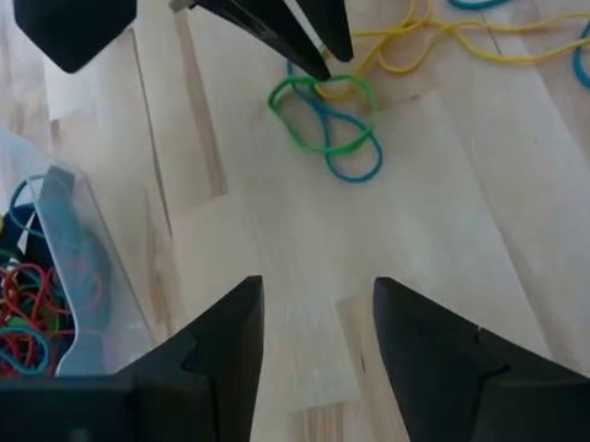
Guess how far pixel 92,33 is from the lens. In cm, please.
13.9 cm
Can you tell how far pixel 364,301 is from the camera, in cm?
20.5 cm
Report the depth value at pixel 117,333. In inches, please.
9.5 in
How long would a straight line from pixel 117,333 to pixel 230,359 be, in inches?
8.1 in
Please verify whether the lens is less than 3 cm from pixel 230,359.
Nope
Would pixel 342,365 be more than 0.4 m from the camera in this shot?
Nope
